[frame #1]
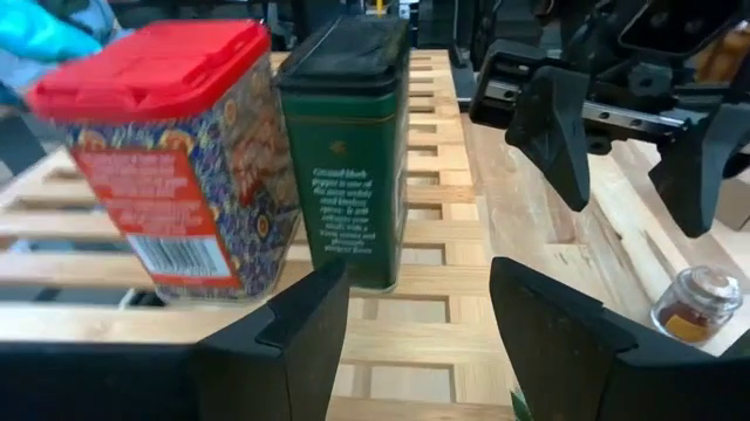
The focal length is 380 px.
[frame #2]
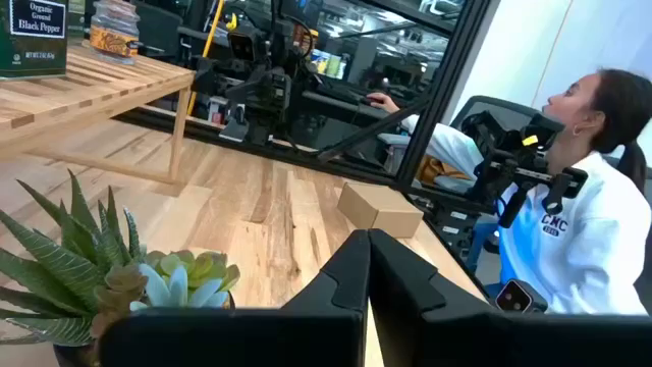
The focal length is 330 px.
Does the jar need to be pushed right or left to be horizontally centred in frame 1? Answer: left
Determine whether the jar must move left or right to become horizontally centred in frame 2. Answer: right
